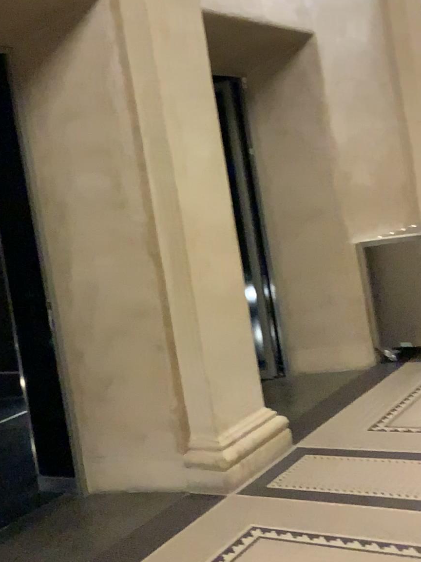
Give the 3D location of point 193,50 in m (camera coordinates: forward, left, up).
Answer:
(4.31, 0.10, 1.29)

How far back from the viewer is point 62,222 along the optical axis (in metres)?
4.31

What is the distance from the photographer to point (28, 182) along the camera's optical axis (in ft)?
14.2

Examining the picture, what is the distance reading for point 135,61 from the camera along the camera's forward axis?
13.5ft

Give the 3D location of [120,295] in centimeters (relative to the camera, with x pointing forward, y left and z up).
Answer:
(428, 50, -8)

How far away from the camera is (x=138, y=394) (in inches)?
170

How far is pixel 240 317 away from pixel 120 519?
1.29 meters

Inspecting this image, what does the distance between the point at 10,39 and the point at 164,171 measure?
3.62 feet

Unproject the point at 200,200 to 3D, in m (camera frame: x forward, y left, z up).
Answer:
(4.34, 0.05, 0.45)

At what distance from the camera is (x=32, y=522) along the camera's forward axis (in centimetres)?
412

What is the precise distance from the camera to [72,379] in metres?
4.42

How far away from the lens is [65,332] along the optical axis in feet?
14.4

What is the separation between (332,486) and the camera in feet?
13.1

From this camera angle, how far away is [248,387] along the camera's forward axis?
4593mm

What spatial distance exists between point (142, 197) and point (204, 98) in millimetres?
709
